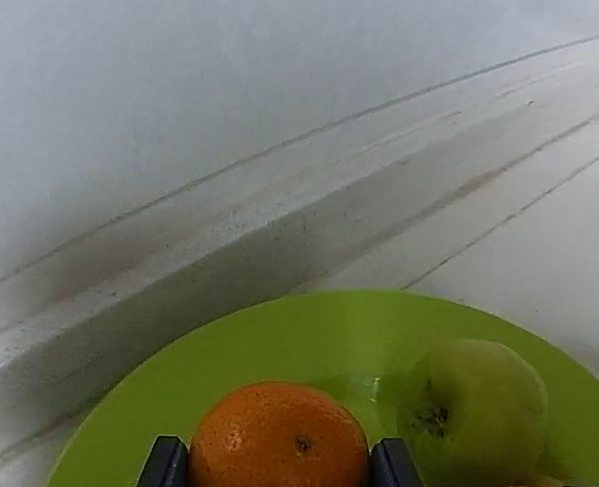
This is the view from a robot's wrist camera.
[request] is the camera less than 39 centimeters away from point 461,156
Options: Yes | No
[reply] Yes
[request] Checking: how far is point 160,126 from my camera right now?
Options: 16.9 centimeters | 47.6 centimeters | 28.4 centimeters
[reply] 16.9 centimeters
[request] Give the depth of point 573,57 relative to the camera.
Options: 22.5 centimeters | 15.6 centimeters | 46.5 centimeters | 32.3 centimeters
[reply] 32.3 centimeters
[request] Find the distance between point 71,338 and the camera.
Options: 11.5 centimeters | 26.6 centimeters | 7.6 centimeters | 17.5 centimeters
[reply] 17.5 centimeters
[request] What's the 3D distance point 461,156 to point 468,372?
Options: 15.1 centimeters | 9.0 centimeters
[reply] 15.1 centimeters
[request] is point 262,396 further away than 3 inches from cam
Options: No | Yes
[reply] Yes
